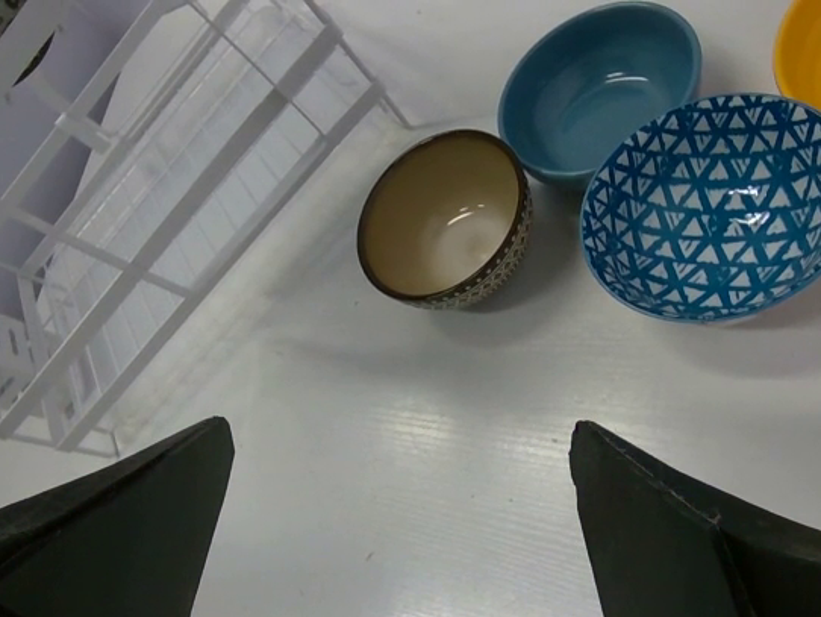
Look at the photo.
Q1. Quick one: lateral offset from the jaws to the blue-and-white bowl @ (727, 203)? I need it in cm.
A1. Right 16.8 cm

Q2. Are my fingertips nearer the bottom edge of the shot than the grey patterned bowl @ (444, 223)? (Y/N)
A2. Y

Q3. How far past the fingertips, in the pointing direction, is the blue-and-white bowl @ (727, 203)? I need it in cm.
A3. 18.4 cm

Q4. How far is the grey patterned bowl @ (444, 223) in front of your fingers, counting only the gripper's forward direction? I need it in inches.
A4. 9.8 in

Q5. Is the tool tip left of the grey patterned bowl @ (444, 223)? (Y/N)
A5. Y

